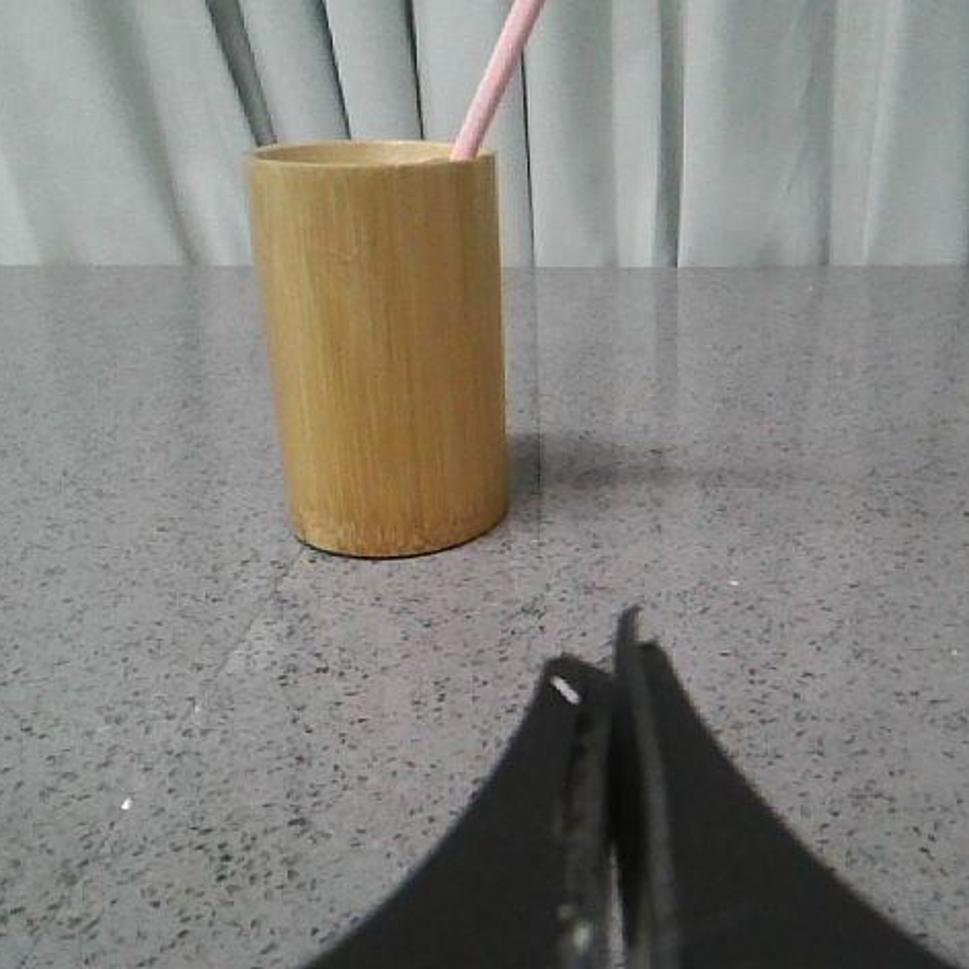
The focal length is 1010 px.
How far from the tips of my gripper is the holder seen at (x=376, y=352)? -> Roughly 22.2 centimeters.
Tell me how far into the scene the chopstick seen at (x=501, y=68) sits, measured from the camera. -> 30.6 centimeters or so.
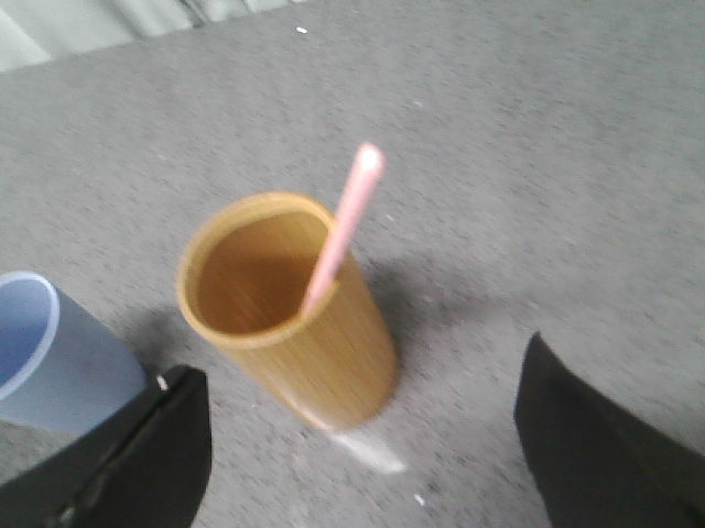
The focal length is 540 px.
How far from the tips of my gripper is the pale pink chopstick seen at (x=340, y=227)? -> Roughly 9.0 centimeters.
